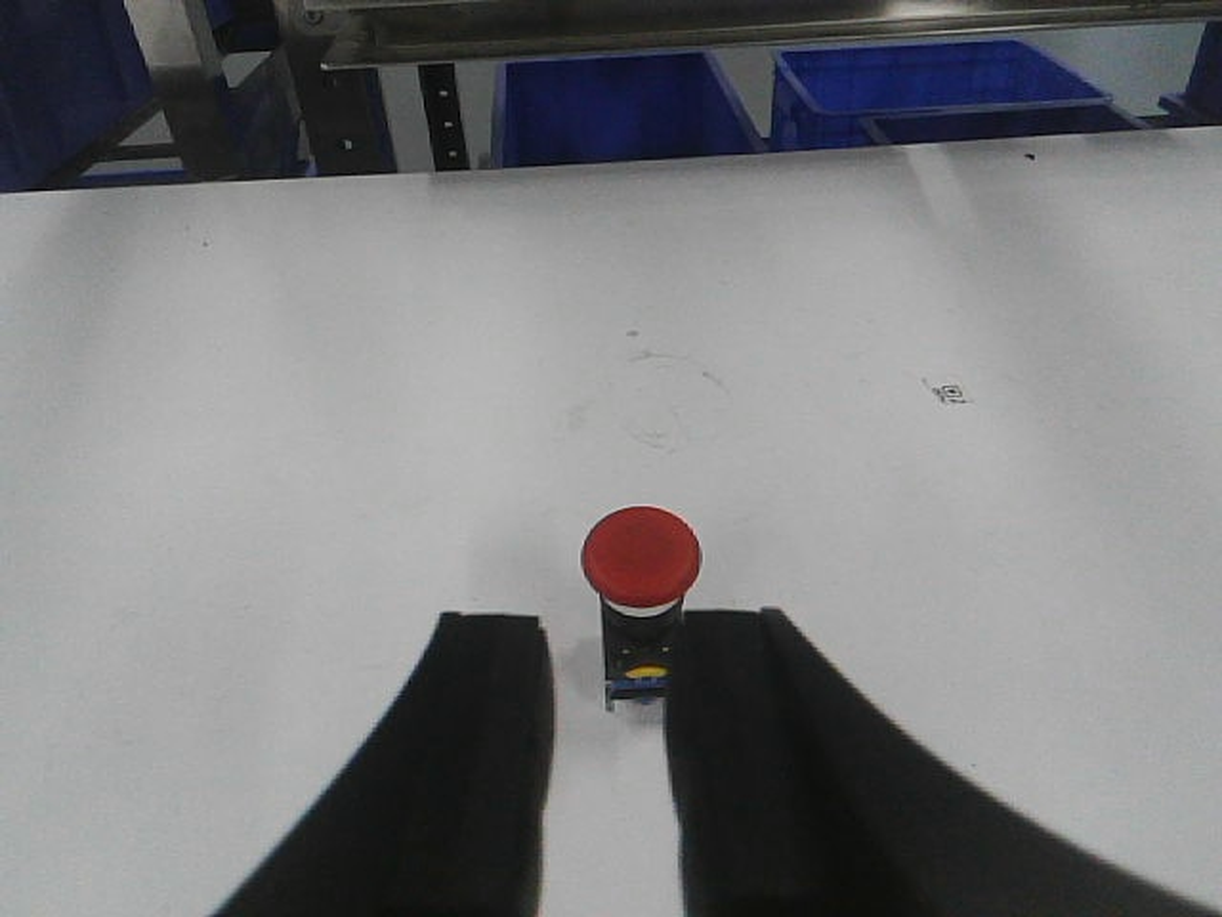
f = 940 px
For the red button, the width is 3.7 centimeters.
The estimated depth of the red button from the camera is 30.3 centimeters.
